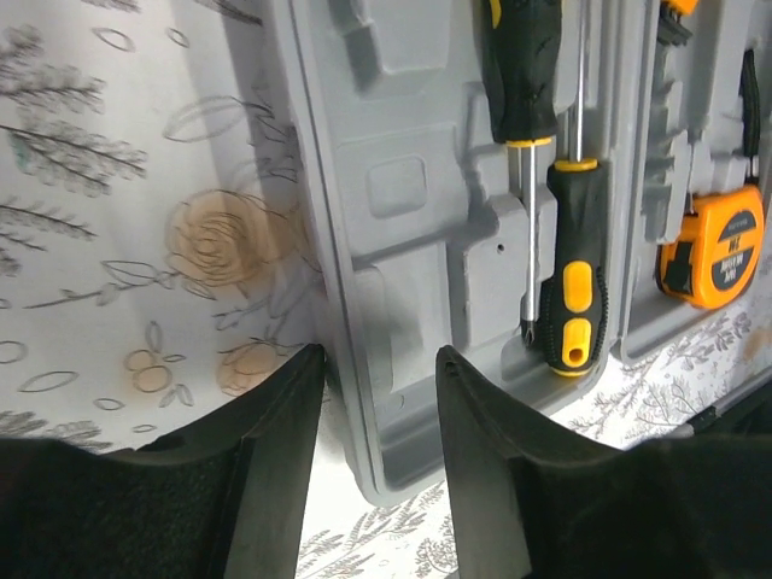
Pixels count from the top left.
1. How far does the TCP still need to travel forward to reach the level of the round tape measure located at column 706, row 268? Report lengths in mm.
68 mm
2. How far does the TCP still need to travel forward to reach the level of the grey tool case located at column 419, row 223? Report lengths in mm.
30 mm
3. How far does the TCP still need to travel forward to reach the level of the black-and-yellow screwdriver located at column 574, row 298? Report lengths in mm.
28 mm
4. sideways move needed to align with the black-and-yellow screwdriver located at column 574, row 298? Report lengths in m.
0.073 m right
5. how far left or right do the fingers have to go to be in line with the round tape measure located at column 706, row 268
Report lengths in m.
0.154 m right
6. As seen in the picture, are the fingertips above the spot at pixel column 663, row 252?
no
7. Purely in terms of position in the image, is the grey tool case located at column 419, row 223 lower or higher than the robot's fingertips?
higher
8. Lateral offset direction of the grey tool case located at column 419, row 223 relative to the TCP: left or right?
right
